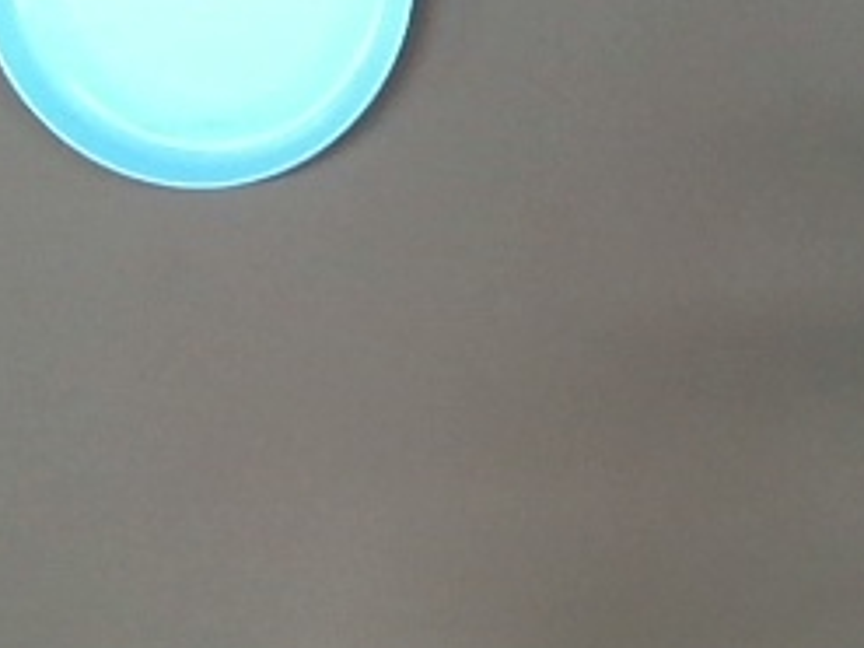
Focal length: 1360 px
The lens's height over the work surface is 23 inches.
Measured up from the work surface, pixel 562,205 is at 0 inches.
